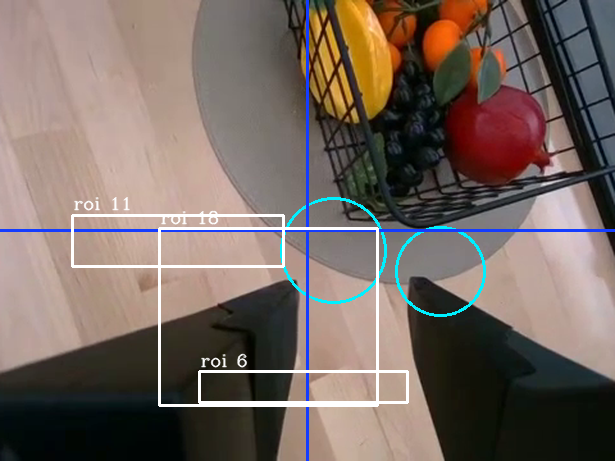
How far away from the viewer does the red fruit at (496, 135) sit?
32.7 cm.

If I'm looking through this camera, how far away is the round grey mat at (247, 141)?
33.8 cm.

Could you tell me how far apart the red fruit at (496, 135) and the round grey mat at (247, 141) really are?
20.1 cm.

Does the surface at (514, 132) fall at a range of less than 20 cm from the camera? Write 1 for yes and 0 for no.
0

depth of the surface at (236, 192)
33.1 cm.

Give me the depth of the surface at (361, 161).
34.3 cm.

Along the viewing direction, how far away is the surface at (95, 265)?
29.2 cm.

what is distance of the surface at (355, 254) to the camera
36.0 cm.

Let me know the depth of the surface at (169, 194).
31.4 cm.

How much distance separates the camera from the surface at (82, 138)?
29.8 cm.

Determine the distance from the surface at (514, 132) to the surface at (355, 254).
16.2 cm.

